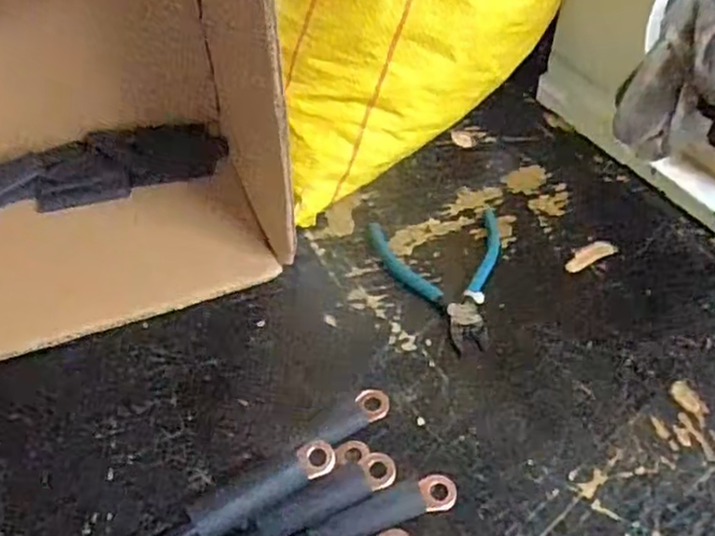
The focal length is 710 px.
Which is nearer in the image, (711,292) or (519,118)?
(711,292)

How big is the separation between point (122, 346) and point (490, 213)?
0.890ft

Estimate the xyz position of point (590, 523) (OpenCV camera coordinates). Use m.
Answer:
(0.124, 0.136, 0.376)

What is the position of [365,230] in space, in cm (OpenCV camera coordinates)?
(0.6, -2.7, 51.7)

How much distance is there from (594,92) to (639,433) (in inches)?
11.65

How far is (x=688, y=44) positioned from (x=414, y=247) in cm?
24.1

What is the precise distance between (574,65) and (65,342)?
0.448 meters

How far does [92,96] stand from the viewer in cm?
51.4

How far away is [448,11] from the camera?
0.449 m

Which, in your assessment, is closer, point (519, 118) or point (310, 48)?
point (310, 48)

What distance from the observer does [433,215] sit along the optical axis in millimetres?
528

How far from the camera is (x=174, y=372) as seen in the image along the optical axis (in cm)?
43.9

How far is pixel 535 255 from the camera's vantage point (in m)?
0.500

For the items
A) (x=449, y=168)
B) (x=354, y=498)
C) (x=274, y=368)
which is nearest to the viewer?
(x=354, y=498)

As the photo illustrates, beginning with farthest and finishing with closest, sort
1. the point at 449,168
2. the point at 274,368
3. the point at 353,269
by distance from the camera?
the point at 449,168
the point at 353,269
the point at 274,368

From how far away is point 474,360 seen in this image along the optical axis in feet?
1.457

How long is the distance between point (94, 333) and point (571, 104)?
414 mm

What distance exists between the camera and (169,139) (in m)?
0.535

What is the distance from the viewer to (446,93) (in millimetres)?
494

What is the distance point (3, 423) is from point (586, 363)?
35.6 cm

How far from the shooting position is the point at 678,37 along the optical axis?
505 millimetres

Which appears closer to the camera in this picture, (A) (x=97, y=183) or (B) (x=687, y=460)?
(B) (x=687, y=460)

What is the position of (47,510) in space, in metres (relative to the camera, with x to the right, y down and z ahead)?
(-0.170, 0.133, 0.388)
